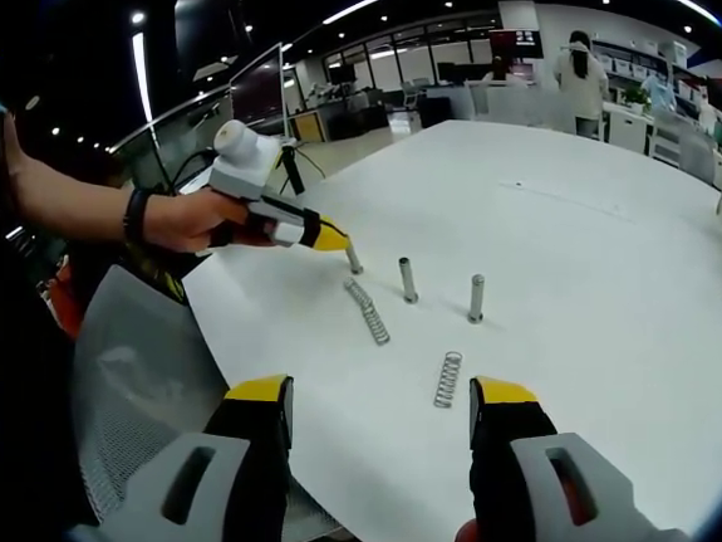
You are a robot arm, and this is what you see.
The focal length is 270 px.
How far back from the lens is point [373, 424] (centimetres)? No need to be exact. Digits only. 21
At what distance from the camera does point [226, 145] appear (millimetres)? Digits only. 212
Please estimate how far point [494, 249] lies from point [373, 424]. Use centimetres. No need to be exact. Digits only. 27
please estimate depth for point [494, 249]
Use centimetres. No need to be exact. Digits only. 33
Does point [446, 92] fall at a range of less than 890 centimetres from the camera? Yes.
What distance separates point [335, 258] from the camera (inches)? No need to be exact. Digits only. 16
